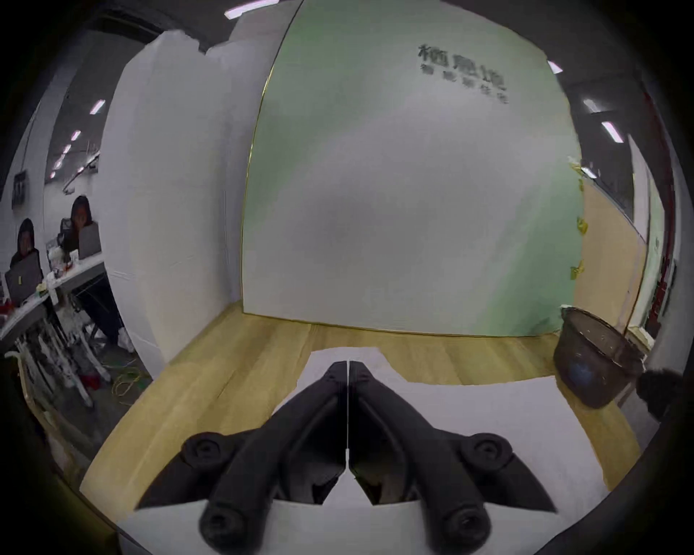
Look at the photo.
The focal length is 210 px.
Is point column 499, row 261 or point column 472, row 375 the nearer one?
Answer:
point column 472, row 375
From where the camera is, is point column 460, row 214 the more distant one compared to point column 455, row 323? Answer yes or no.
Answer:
No.
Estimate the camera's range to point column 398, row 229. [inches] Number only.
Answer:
17.8
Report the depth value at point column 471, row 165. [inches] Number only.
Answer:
15.8
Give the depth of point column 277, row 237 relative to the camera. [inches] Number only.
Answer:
17.4
